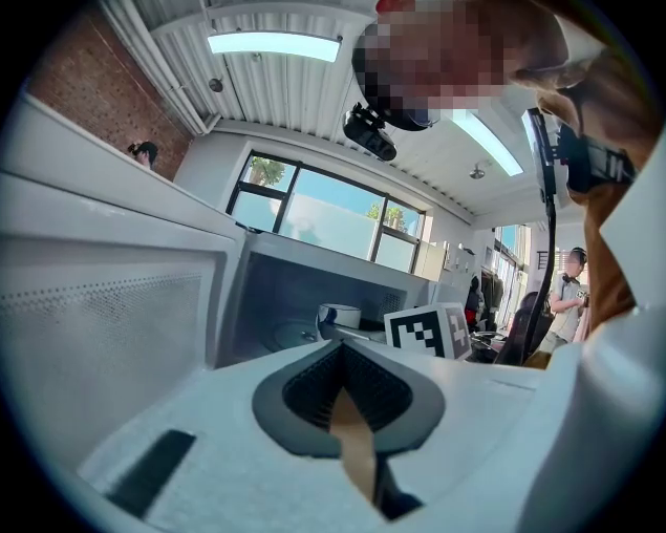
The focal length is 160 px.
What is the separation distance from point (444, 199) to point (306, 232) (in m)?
2.73

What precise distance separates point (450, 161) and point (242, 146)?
3.29m

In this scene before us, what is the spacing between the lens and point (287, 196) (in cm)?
249.5

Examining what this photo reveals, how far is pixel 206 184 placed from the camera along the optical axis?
6.510 feet

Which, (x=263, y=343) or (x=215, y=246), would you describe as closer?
(x=215, y=246)

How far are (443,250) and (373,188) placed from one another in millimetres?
1666

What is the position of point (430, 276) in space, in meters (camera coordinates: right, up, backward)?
(1.630, -0.168, -2.395)

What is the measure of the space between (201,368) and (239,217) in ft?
9.25

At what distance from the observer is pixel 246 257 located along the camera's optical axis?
0.22 metres

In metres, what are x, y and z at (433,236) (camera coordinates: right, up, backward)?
(1.899, 0.566, -2.663)

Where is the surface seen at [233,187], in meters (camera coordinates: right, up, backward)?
(-1.694, 1.345, -2.272)

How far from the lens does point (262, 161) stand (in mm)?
2422

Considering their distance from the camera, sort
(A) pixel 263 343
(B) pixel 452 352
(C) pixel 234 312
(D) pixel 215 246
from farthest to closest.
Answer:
(A) pixel 263 343 > (C) pixel 234 312 > (D) pixel 215 246 > (B) pixel 452 352

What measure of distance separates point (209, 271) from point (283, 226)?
2.57 metres

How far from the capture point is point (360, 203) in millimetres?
2762

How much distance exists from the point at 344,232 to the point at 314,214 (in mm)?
609

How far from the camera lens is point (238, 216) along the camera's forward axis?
2.39 metres

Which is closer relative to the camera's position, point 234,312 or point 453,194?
point 234,312

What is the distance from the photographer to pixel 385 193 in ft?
9.15

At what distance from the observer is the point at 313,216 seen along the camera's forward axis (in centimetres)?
261.9

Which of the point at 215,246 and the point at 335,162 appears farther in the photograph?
the point at 335,162

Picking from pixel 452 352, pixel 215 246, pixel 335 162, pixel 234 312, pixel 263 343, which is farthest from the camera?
pixel 335 162

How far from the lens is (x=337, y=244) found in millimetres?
2707
